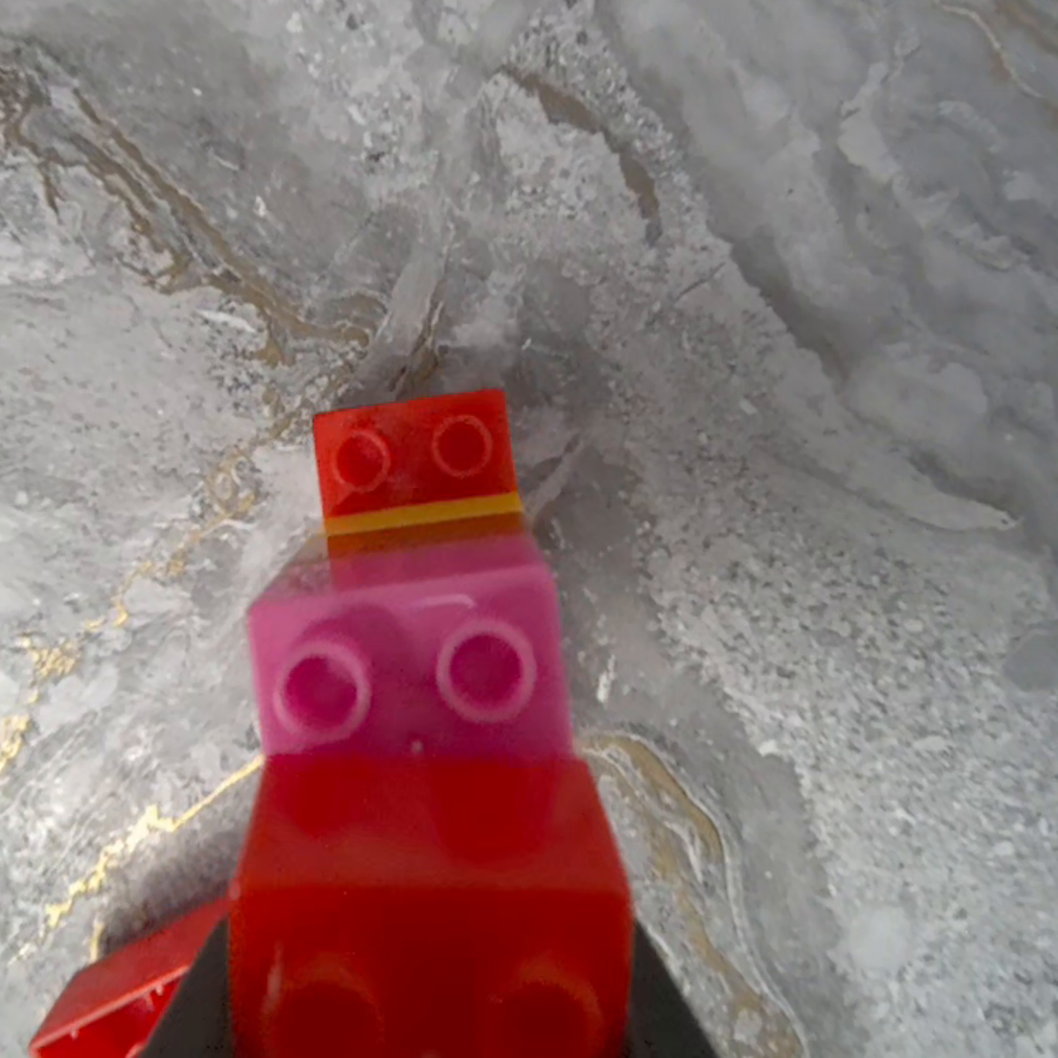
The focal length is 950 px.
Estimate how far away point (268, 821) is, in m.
0.09
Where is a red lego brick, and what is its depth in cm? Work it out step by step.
Pixel: (433, 922)
Endpoints: (234, 1014), (623, 1022)
Apparent size = sqrt((623 - 234)^2 + (1022 - 1014)^2) = 389 px
Physical size: about 3.1 cm
Depth = focal length * physical size / apparent size = 950 * 3.1 / 389 = 7.6 cm
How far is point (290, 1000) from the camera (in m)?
0.07
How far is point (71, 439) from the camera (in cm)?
16.8
